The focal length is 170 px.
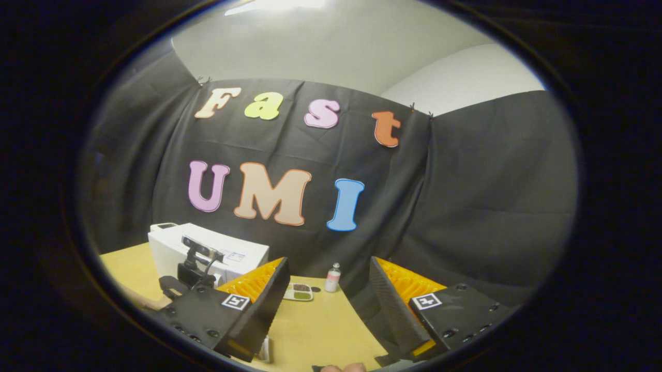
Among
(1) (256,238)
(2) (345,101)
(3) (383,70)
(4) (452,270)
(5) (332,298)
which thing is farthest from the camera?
(3) (383,70)

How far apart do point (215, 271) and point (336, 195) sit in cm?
72.2

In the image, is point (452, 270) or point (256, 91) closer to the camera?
point (452, 270)

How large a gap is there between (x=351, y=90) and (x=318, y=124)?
443 millimetres

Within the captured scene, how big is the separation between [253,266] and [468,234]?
0.891 metres

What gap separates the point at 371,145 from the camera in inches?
38.21

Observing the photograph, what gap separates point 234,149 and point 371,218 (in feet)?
2.975

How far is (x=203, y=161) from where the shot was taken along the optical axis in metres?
0.751

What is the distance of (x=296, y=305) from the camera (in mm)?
549

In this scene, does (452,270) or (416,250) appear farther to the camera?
(416,250)

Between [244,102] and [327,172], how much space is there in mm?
758

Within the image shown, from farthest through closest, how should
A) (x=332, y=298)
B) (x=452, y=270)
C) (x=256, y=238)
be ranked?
(x=256, y=238), (x=332, y=298), (x=452, y=270)

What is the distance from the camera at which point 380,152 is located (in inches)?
38.78

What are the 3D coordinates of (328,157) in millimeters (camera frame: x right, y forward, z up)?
(-23, 916, 200)

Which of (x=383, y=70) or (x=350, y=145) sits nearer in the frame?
(x=350, y=145)

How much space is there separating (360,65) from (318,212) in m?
2.022

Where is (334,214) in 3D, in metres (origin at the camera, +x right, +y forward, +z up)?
(0.011, 0.901, -0.156)

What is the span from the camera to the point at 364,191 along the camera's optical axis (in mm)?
946

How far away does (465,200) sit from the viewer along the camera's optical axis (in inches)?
24.73

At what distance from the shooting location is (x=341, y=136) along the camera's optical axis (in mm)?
941

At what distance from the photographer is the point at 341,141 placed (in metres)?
0.938

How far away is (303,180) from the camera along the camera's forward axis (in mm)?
875

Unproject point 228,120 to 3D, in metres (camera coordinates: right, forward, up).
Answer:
(-0.641, 0.798, 0.478)
